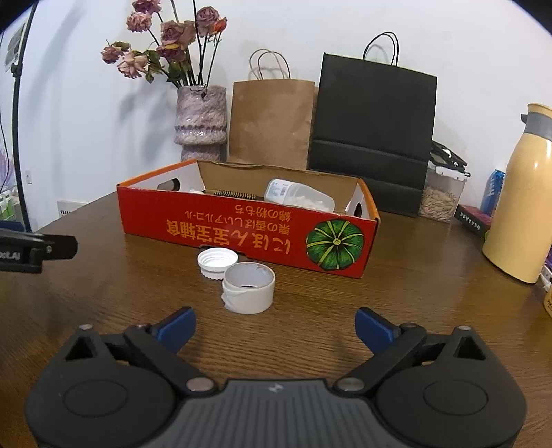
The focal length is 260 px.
In this image, the depth of the white cap at pixel x=213, y=262 is roughly 24.8 cm.
Measured from the camera, the farther of the white tape roll at pixel x=248, y=299 and the small white bottle at pixel x=282, y=192 is the small white bottle.
The actual distance between the box at pixel x=334, y=243 and the white cap at pixel x=213, y=262 is close to 12.3 cm.
Edge to edge, the white tape roll at pixel x=248, y=299 spans 4.2 cm.
The distance from the camera to the box at pixel x=334, y=243 is 25.6 cm.
